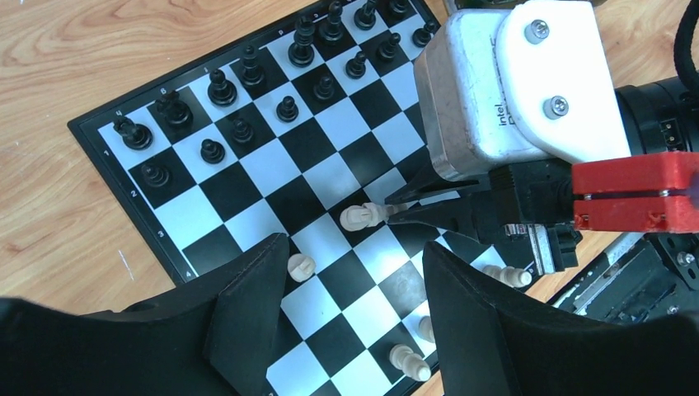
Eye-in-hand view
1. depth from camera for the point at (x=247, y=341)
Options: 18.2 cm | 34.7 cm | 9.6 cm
9.6 cm
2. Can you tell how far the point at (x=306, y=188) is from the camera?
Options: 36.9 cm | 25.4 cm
25.4 cm
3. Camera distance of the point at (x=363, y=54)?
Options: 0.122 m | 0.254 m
0.254 m
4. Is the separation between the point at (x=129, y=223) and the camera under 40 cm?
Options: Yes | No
Yes
